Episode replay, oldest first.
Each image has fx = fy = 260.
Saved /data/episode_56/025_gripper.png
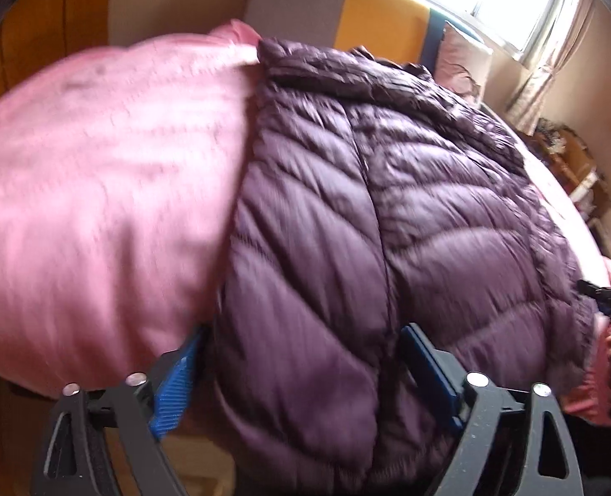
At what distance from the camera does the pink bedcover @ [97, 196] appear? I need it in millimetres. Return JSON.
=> {"estimate_mm": 123}
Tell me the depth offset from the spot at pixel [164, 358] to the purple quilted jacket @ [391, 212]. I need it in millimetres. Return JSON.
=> {"estimate_mm": 66}
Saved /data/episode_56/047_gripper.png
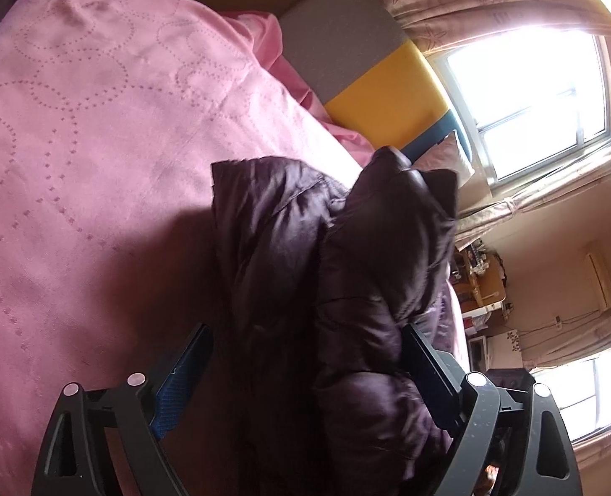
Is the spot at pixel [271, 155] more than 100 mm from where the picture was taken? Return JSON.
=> {"estimate": true}
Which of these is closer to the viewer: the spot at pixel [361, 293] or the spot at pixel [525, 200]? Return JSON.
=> {"estimate": "spot at pixel [361, 293]"}
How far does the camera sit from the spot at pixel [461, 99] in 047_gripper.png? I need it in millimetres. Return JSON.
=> {"estimate_mm": 1095}
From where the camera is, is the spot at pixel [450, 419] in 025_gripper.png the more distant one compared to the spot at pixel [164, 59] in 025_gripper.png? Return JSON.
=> {"estimate": false}
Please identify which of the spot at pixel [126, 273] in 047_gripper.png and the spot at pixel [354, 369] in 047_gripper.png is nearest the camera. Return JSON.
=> {"estimate": "spot at pixel [354, 369] in 047_gripper.png"}
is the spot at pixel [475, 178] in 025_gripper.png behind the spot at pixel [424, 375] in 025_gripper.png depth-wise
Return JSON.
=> {"estimate": true}
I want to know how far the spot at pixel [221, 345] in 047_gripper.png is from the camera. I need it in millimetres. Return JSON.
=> {"estimate_mm": 156}
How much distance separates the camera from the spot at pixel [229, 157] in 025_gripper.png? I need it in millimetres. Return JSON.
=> {"estimate_mm": 171}
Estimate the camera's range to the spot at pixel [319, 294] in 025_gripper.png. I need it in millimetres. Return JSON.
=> {"estimate_mm": 108}
